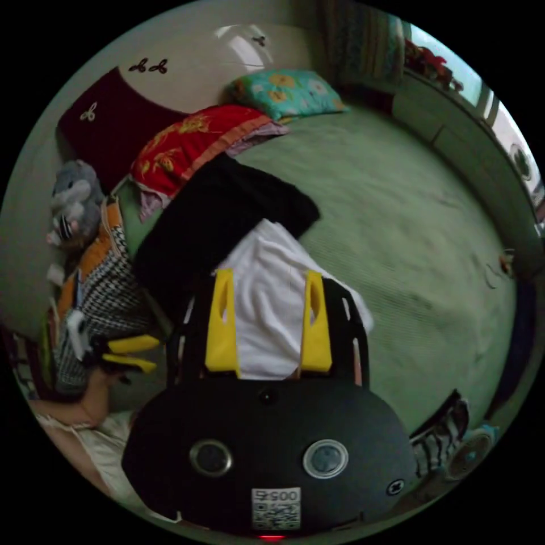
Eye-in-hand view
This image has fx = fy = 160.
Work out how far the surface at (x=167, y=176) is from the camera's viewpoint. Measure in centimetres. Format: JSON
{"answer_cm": 46.3}

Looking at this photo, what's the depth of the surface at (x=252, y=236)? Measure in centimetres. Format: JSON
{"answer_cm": 31.1}

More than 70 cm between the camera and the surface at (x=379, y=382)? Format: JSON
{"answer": false}

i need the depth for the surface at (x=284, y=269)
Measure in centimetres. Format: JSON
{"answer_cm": 30.0}

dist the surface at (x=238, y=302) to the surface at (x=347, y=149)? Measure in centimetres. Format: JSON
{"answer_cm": 70.4}

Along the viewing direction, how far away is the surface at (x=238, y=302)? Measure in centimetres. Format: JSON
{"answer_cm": 29.9}

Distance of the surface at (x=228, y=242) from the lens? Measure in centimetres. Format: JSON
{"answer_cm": 31.0}

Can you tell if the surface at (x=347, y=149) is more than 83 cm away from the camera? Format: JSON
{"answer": false}

